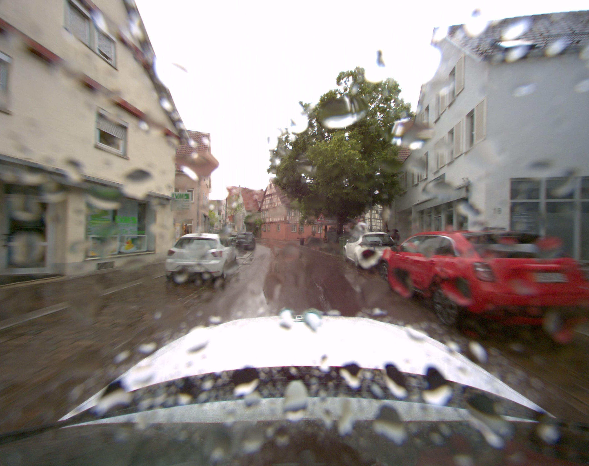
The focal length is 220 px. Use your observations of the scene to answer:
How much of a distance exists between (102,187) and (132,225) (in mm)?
1889

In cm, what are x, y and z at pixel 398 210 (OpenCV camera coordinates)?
(828, -173, 1834)

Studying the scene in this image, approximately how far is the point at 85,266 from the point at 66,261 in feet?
1.64

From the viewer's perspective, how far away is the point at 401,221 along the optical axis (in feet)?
60.8

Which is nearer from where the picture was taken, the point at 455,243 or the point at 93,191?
the point at 455,243

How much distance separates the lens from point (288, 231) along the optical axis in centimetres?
3581

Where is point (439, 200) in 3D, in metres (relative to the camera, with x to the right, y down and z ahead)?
(6.59, -1.43, 10.30)

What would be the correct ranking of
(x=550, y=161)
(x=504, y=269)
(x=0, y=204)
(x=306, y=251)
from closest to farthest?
(x=504, y=269) < (x=0, y=204) < (x=550, y=161) < (x=306, y=251)

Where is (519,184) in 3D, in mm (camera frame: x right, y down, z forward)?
(7784, -1627, 7752)

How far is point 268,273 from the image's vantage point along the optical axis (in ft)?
26.1

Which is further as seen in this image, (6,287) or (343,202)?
(343,202)

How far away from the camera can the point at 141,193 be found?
27.9 feet

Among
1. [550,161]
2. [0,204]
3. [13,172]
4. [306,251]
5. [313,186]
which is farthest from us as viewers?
[313,186]

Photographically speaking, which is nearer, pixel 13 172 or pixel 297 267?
pixel 13 172

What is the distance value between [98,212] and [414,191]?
1606cm

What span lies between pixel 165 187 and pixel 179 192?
58cm

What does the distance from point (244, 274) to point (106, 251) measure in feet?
16.1

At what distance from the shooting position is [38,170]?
548 cm

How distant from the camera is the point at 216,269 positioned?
21.5 ft

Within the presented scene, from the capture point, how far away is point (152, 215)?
9524mm

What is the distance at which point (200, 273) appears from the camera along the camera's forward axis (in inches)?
253

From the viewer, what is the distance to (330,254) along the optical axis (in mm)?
14167

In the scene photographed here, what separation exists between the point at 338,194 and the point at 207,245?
10.1 metres
